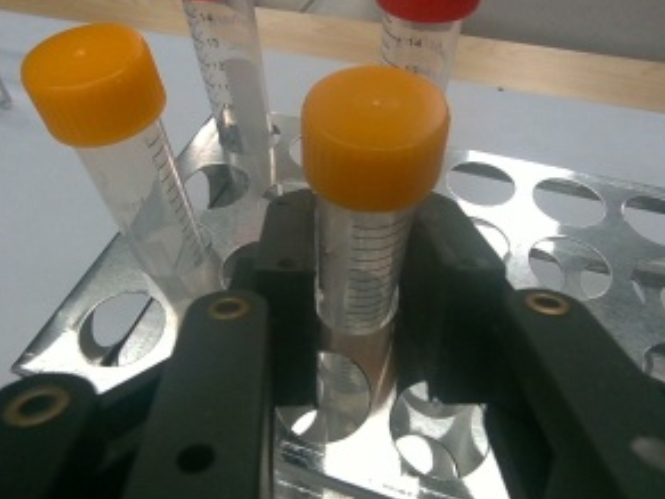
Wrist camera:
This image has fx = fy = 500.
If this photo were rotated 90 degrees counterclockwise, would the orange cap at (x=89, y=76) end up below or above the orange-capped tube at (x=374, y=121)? Below.
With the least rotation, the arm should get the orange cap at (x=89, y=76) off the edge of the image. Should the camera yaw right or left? Right.
